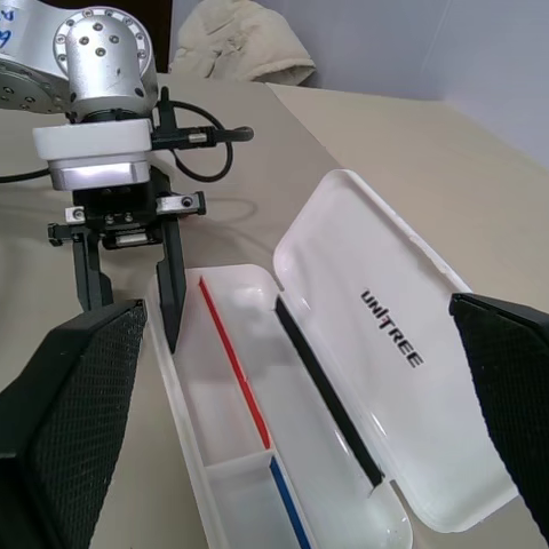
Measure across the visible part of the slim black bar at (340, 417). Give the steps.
Physical size ≈ 13.2 cm
Endpoints: (275, 303), (379, 484)
Size in the image = √((379 − 275)² + (484 − 303)²) = 209 px
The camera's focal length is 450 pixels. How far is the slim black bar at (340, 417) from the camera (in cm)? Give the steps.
Depth = focal length × physical size / size in the image = 450 × 13.2 / 209 = 28.4 cm
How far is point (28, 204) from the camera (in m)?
0.35
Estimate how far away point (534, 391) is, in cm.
7.3
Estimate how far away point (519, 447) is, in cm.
7.6
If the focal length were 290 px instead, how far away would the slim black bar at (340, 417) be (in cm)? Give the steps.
Depth = focal length × physical size / size in the image = 290 × 13.2 / 209 = 18.3 cm
